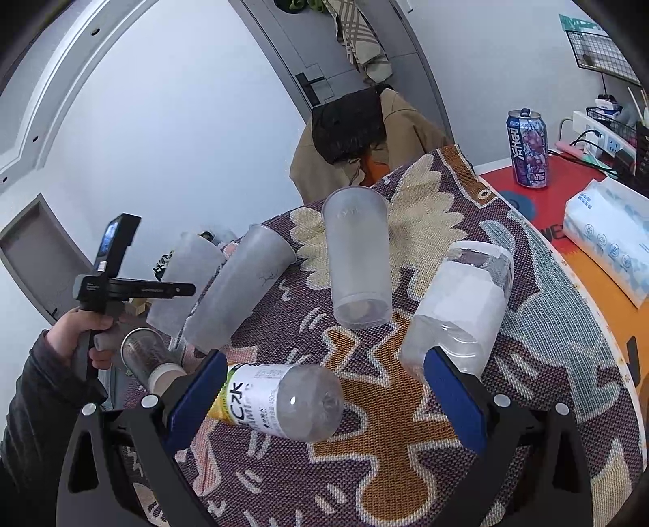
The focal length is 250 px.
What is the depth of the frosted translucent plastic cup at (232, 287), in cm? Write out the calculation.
Real size ≈ 6.9 cm
Endpoints: (216, 276), (257, 304)
Size in the image = √((257 - 216)² + (304 - 276)²) = 50 px
Distance from the camera = focal length · real size / size in the image = 250 · 6.9 / 50 = 34.5 cm
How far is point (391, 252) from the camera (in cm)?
29.8
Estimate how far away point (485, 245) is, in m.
0.159
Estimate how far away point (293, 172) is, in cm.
91.8
